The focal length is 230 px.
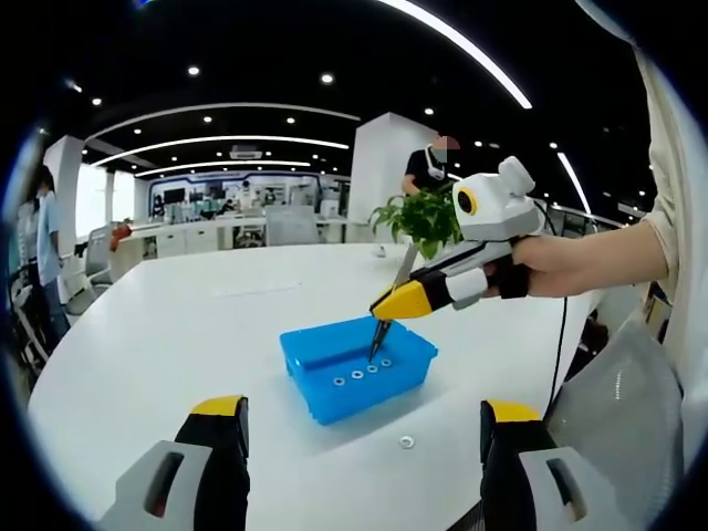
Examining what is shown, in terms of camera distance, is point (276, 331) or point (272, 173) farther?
point (272, 173)

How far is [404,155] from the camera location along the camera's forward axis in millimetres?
2824

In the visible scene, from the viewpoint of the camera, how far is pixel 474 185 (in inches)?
7.14

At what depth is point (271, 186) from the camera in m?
4.594

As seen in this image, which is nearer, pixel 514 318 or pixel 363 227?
pixel 514 318

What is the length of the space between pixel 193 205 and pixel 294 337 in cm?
548.6

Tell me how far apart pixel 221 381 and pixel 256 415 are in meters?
0.078

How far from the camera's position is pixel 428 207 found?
2.282ft

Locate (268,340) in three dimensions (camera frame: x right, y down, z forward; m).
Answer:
(-0.161, 0.087, 0.353)

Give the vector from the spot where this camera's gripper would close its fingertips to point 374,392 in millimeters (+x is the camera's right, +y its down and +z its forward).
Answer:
(5, 55, 119)

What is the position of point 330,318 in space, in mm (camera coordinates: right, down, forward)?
(-71, 60, 450)

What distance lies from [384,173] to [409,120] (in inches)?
38.99

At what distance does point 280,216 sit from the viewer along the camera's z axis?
5.522 ft

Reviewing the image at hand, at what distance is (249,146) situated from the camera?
13.505ft

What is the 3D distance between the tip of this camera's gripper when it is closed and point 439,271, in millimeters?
122

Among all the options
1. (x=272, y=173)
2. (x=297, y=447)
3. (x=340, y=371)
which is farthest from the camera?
(x=272, y=173)

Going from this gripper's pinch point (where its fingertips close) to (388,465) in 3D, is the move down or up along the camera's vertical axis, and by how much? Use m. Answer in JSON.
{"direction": "down", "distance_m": 0.108}

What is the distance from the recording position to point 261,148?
4255 mm

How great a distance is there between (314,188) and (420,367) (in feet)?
17.496

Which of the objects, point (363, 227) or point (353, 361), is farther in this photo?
point (363, 227)

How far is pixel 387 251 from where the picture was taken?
1.146 m

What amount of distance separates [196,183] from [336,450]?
19.179 feet

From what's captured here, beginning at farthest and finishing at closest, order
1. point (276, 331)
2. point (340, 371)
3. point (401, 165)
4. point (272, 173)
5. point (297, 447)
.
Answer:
point (272, 173) → point (401, 165) → point (276, 331) → point (340, 371) → point (297, 447)

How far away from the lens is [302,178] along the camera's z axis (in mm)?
4767

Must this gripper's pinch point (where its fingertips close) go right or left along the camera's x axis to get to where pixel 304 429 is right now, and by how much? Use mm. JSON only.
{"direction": "left", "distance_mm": 68}

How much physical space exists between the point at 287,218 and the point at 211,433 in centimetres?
186.0

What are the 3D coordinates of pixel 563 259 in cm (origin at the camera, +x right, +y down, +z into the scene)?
(17.7, -2.5, 15.4)
